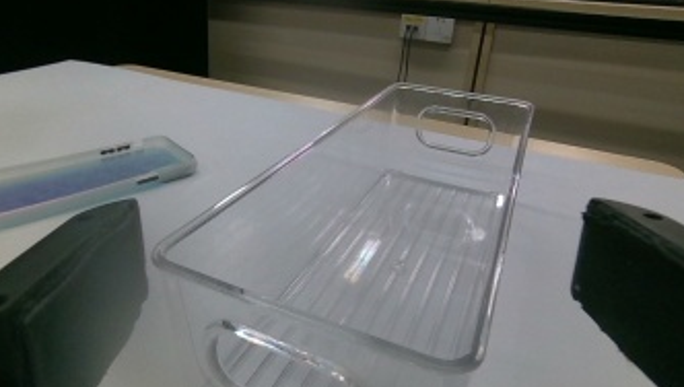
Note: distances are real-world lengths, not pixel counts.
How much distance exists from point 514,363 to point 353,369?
12.0 cm

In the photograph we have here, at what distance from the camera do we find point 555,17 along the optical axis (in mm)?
1304

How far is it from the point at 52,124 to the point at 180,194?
0.21 metres

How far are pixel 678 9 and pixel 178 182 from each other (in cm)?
131.7

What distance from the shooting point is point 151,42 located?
1.35m

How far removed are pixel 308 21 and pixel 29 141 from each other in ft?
4.35

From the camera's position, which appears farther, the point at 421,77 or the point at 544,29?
the point at 421,77

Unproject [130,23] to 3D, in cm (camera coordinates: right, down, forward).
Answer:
(-61.9, -49.9, 126.7)

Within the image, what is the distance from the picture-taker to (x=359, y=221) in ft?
0.98

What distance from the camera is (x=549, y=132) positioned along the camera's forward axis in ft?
4.87

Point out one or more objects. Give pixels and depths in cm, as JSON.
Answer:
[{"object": "bin", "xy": [367, 248], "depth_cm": 27.3}]

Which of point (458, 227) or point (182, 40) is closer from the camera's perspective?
point (458, 227)

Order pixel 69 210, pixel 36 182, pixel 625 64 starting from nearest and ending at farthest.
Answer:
pixel 69 210, pixel 36 182, pixel 625 64

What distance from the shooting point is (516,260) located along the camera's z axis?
0.27 meters

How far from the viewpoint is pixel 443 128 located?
33.7 centimetres

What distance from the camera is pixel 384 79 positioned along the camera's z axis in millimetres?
1573

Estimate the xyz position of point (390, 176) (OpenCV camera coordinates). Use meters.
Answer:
(0.037, -0.014, 0.354)

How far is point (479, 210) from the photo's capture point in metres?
0.32
